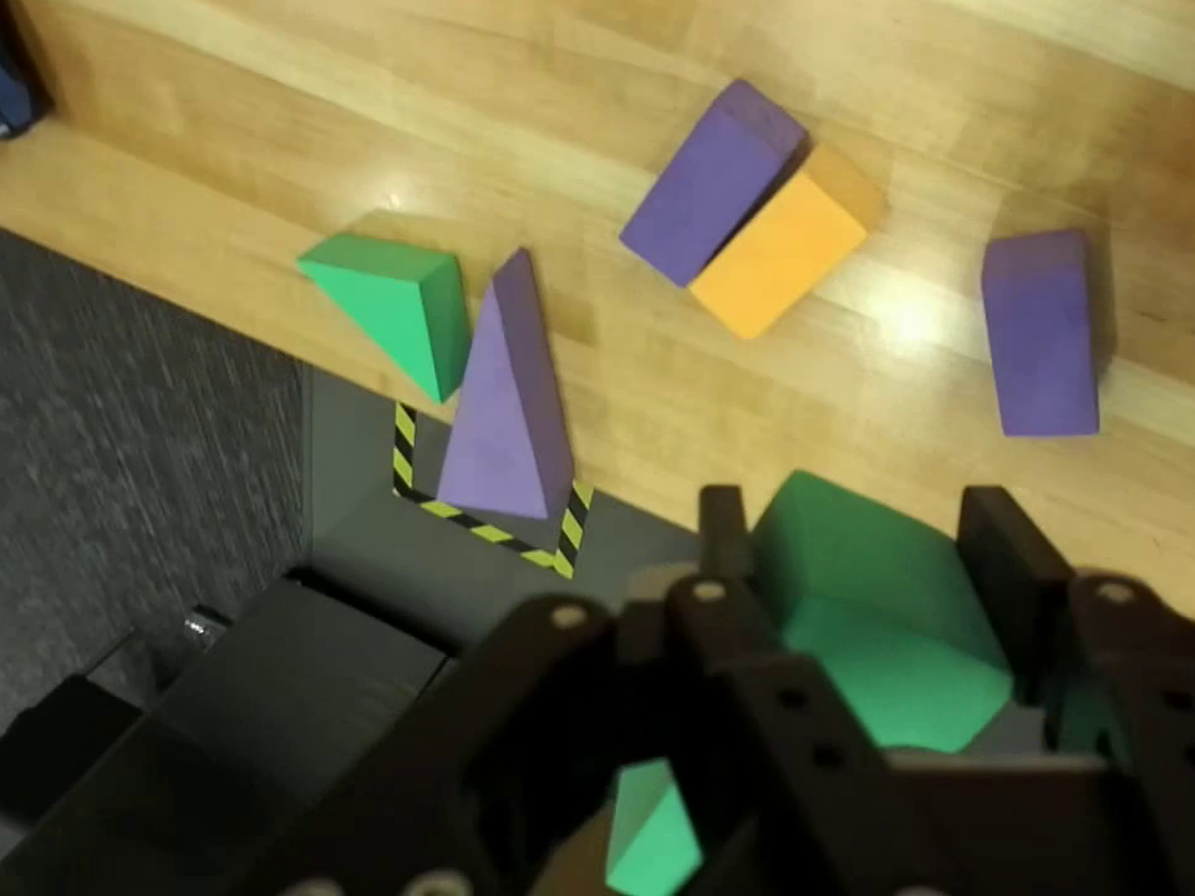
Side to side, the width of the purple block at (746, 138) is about 37 millimetres.
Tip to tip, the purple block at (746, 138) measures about 81 millimetres.
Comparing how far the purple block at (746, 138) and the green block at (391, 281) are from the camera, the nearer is the purple block.
